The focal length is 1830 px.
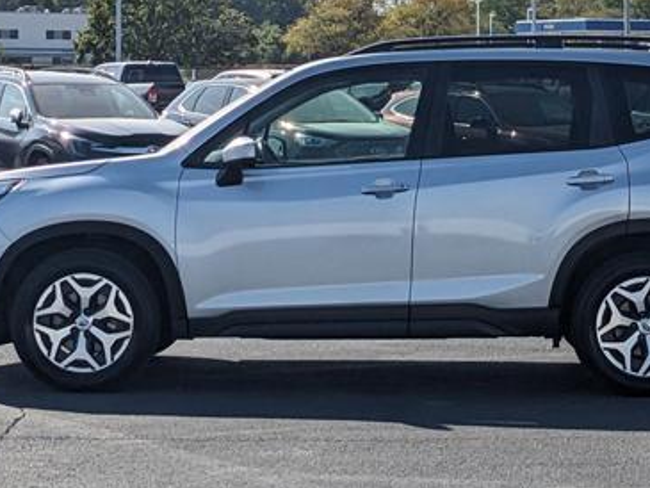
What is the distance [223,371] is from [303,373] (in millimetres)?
475

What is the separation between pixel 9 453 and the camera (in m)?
8.24

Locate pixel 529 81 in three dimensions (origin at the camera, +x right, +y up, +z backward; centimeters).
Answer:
(109, 86, -965)

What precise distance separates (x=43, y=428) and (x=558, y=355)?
3547mm

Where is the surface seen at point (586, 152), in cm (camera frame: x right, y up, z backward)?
(137, 48, -949)

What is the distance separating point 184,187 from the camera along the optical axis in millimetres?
9632

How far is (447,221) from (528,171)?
492 mm

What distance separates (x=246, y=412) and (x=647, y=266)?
2201mm

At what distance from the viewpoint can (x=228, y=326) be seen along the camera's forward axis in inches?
379

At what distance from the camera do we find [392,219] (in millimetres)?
9446

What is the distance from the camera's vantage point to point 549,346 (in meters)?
11.4

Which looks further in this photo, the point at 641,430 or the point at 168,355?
the point at 168,355

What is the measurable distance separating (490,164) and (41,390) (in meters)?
2.68

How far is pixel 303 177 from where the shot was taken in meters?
9.55

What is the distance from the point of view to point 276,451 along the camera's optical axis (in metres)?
8.25

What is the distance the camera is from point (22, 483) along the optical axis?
7619 mm

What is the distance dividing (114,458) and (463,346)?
147 inches

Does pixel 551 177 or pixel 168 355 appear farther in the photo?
pixel 168 355

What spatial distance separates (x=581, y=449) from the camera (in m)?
8.25

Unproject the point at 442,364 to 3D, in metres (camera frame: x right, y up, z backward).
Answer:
(0.69, -0.71, -10.74)

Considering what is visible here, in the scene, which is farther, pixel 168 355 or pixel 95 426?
pixel 168 355
